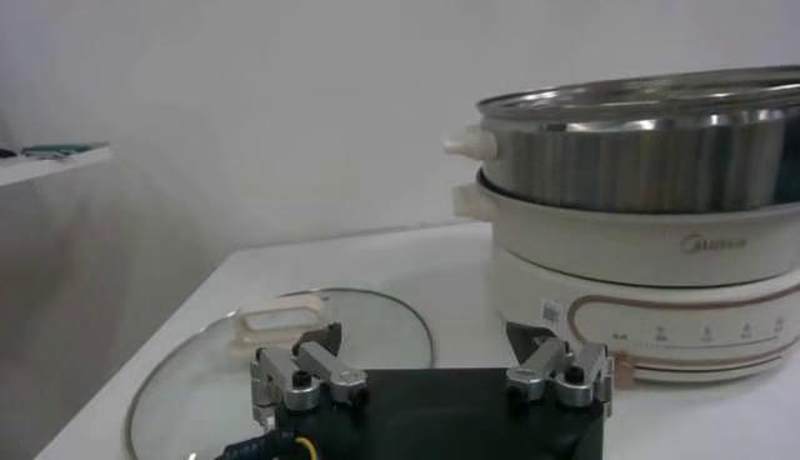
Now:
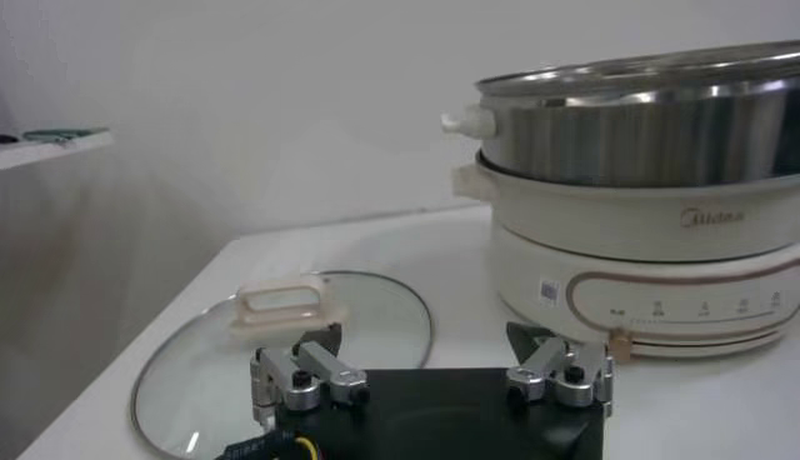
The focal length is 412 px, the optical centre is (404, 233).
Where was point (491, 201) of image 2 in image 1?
[492, 222]
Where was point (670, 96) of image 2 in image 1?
[670, 124]
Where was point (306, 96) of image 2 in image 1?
[307, 112]
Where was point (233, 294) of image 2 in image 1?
[231, 312]
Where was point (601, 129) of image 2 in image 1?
[602, 155]
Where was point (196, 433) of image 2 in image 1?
[193, 454]
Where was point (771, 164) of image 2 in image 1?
[772, 192]
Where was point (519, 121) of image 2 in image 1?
[520, 145]
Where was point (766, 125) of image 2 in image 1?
[767, 154]
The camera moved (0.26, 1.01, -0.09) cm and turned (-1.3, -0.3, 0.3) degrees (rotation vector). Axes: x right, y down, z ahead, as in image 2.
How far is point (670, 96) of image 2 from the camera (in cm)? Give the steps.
Same point in image 1: (670, 124)
Lens distortion: small
Without the rotation = (670, 124) rotated by (1.3, 0.3, -0.3) degrees = (674, 112)
Parallax in y = 112 - 96 = 16 px
Pixels from centre = 112 - 233 = -121 px
Depth = (focal length * move down - pixels from centre * move ahead) / parallax = (412 * 1.01 - (-121) * (-0.09)) / 16 = (416.12 - 10.89) / 16 = 405.23 / 16 = 25.3 cm
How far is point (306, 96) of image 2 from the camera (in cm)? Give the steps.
Same point in image 1: (307, 112)
Lens distortion: small
Without the rotation = (307, 112) rotated by (1.3, 0.3, -0.3) degrees = (308, 102)
Parallax in y = 102 - 96 = 6 px, too small to triangulate
Estimated depth: about 66.3 cm
